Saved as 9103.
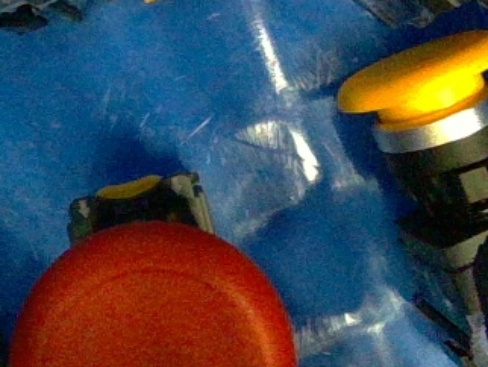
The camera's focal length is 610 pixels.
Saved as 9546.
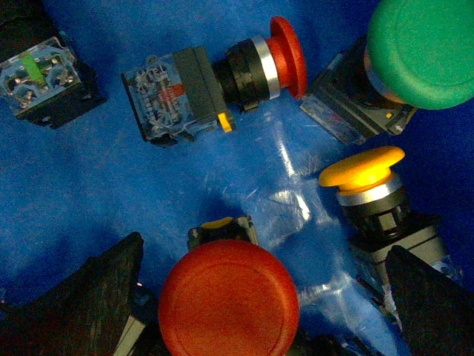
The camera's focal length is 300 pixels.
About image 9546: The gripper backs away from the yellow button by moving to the left.
